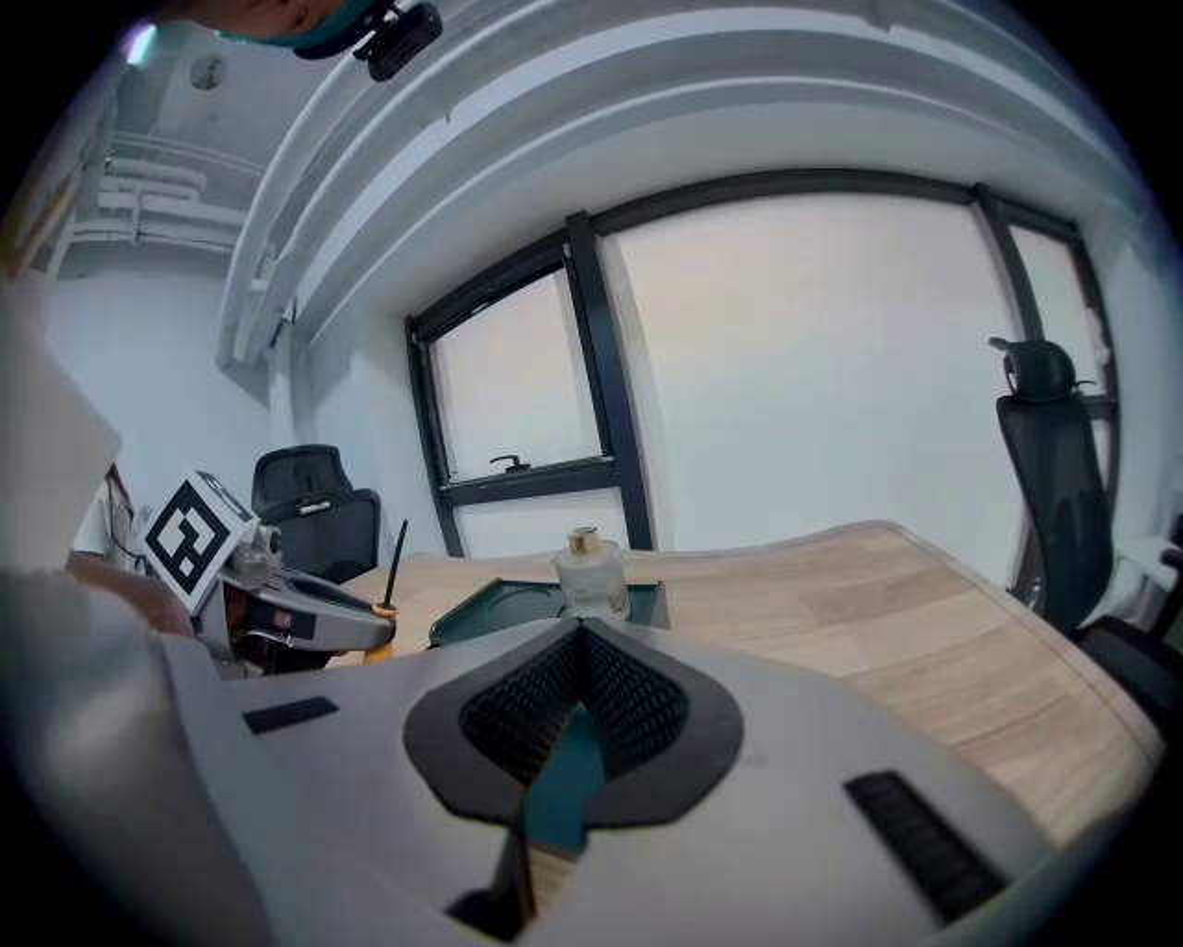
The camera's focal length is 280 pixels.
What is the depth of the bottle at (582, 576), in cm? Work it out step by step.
Real size ≈ 5.6 cm
Edges: (561, 580), (621, 570)
Apparent size = sqrt((621 - 561)^2 + (580 - 570)^2) = 61 px
Distance = focal length * real size / apparent size = 280 * 5.6 / 61 = 25.7 cm
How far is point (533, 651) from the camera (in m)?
0.081
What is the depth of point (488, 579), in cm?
57.2
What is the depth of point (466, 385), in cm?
106.8
